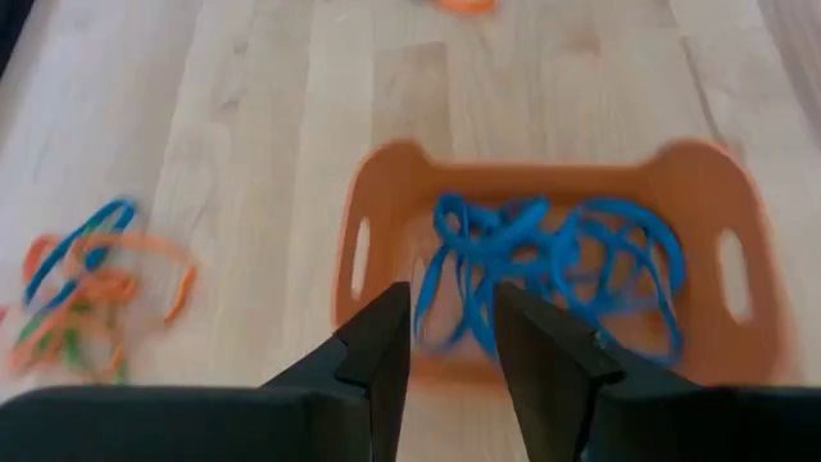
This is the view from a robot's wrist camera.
I'm teleoperating. How do I nudge the gripper in its own frame to get to the orange basket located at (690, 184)? Answer: 10.5 cm to the right, then 1.7 cm up, then 7.2 cm forward
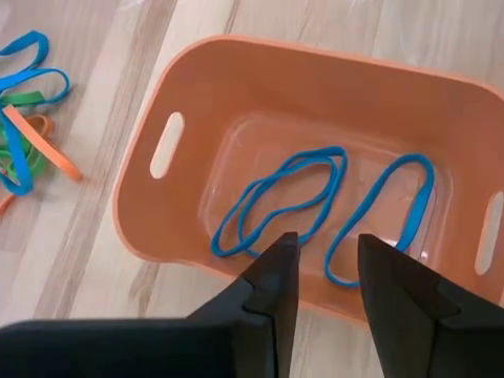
I'm teleoperating. How do I nudge the gripper in its own frame to get to the orange basket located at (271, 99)? Answer: 2.5 cm to the left, then 3.8 cm up, then 9.4 cm forward
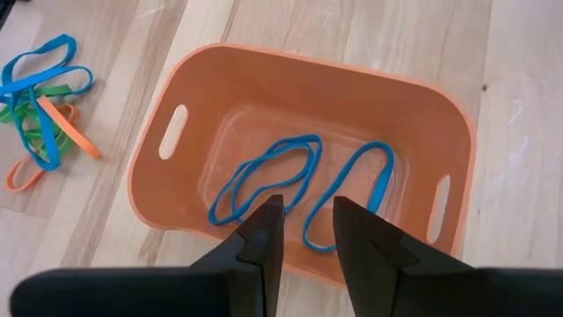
I'm teleoperating. How do I nudge the gripper in its own frame to get to the orange basket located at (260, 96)? Answer: 2.5 cm to the left, then 2.9 cm up, then 9.5 cm forward
